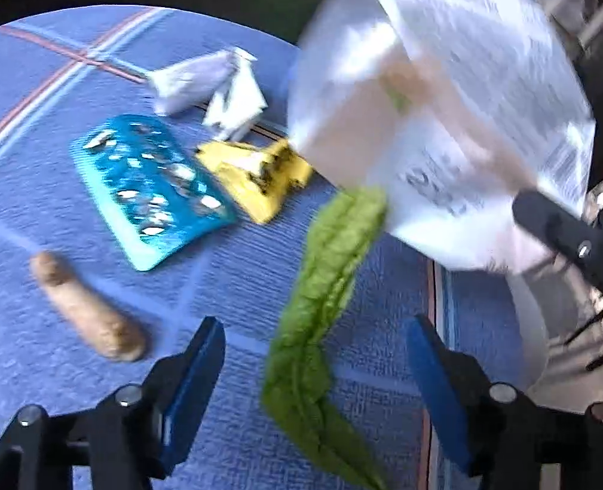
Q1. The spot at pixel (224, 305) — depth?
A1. around 7.4 inches

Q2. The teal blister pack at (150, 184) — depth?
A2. around 7.5 inches

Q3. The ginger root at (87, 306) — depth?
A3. around 5.7 inches

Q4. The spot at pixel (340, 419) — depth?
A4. around 6.9 inches

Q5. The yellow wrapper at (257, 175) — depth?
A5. around 8.2 inches

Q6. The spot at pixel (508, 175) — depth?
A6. around 5.2 inches

